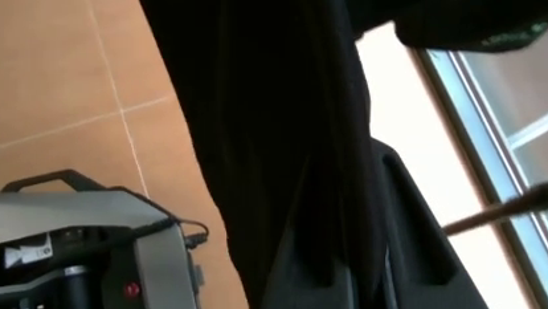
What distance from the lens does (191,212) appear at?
4.103 ft

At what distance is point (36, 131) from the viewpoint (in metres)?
1.316

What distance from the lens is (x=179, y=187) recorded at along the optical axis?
4.177 ft

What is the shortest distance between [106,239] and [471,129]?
109.6cm

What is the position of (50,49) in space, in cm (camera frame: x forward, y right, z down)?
(139.9, -68.4, -32.2)

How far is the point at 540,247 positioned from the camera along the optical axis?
1.244 meters

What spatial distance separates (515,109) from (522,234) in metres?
0.402

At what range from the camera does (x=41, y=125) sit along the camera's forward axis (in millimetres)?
1322

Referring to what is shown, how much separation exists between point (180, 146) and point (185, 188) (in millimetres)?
131

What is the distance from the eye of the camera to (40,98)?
134.9 centimetres

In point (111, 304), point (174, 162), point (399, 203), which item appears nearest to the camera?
point (399, 203)

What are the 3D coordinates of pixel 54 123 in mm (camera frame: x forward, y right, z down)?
(1325, -640, -89)

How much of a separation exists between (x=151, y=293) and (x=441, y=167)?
89.3 cm

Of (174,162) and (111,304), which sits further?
(174,162)

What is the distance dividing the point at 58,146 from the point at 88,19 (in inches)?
16.82

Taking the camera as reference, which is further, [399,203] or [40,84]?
[40,84]

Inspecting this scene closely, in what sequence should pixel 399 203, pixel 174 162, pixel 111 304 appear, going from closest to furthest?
pixel 399 203
pixel 111 304
pixel 174 162

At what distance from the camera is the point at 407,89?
1356 mm

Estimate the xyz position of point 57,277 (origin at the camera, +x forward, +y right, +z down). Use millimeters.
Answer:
(954, -462, 265)

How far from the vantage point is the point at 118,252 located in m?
0.976

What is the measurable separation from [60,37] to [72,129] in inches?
12.28

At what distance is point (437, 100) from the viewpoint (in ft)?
4.437
